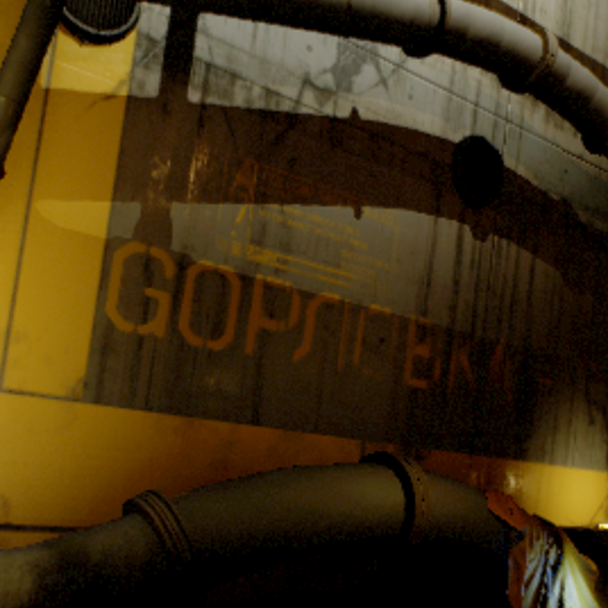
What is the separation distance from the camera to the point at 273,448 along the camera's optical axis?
6929 mm

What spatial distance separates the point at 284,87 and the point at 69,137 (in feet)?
7.46

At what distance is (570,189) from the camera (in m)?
9.81

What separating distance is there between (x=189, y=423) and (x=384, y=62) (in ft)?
14.5

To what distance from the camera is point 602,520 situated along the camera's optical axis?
9.78 metres

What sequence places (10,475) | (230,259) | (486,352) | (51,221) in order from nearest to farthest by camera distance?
(10,475), (51,221), (230,259), (486,352)

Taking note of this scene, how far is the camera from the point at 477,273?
343 inches

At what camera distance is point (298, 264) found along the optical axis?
7.27m

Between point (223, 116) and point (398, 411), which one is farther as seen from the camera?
point (398, 411)

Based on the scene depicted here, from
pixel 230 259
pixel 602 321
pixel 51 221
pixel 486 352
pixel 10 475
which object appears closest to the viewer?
pixel 10 475

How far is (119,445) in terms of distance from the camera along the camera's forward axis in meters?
6.07

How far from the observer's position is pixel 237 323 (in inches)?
269

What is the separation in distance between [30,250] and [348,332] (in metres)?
3.25

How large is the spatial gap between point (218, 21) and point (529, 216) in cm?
455

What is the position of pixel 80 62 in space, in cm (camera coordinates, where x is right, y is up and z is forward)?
(-186, 196, 620)

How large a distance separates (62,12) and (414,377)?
488 cm

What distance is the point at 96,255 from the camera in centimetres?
611

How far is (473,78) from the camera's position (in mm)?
8887

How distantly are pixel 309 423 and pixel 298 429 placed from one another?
0.50 feet

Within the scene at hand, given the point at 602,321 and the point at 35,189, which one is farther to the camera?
the point at 602,321

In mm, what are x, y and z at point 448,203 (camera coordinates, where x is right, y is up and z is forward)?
(1633, 1107, 8513)

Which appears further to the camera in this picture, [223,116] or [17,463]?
[223,116]

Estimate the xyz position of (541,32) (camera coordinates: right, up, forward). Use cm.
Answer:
(238, 269, 775)
